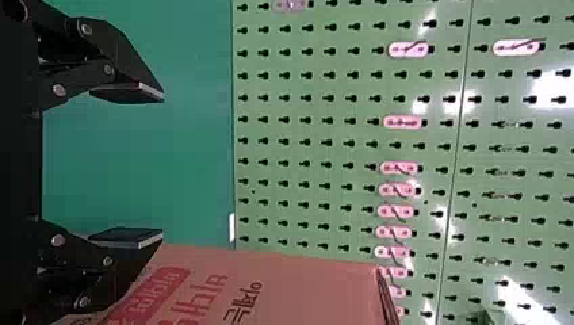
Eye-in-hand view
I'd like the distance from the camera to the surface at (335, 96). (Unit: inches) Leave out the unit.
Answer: 23.2
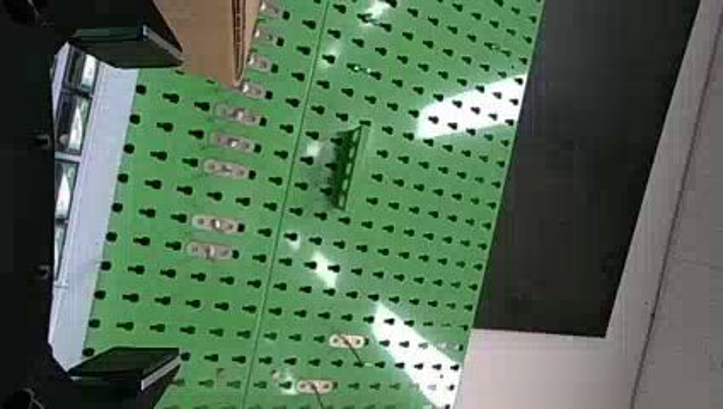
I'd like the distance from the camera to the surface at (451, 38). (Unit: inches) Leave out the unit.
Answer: 31.2
